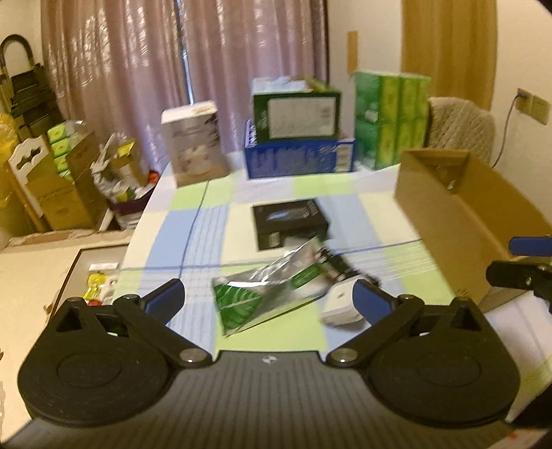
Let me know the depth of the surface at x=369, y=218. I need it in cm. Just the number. 50.5
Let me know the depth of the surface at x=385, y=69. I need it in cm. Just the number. 74.1
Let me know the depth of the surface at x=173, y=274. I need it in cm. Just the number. 41.9
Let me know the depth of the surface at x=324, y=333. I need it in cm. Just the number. 31.9
